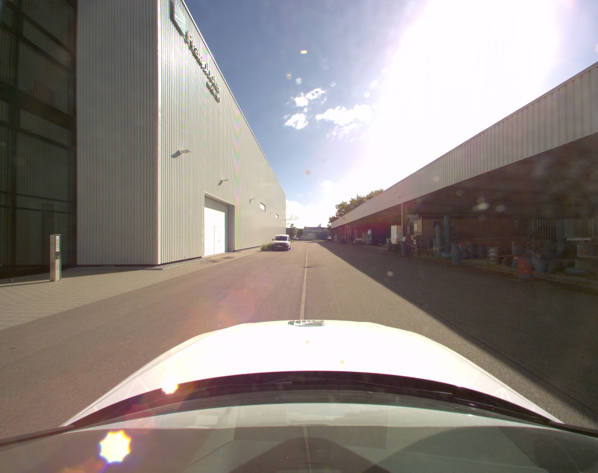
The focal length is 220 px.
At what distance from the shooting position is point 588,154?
10.5m

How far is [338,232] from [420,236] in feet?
136

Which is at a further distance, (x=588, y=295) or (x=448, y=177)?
(x=448, y=177)

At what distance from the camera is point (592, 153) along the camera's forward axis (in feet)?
34.0

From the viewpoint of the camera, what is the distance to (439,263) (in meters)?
11.0

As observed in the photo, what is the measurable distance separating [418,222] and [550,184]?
28.1 ft

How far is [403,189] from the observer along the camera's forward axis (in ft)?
56.4

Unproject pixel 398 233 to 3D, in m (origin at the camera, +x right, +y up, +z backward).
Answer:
(9.08, 0.12, -21.25)

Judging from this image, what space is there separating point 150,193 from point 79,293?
5.86 metres

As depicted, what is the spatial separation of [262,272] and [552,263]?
1038 cm

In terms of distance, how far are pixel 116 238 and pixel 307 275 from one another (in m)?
9.10

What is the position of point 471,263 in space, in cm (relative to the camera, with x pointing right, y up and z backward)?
(753, -126, -999)

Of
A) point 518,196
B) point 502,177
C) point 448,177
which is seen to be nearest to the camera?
point 448,177

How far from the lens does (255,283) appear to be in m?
7.42

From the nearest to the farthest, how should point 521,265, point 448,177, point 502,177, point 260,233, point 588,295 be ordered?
point 588,295
point 521,265
point 448,177
point 502,177
point 260,233

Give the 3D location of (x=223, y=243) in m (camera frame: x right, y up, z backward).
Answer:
(-7.16, -0.69, -20.12)

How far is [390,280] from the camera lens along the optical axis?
737 centimetres

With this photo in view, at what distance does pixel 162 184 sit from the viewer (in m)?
10.6

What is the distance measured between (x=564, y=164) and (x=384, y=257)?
1050 centimetres

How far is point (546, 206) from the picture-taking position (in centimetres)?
2037

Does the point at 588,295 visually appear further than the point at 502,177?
No

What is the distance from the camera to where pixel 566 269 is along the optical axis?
7169 millimetres
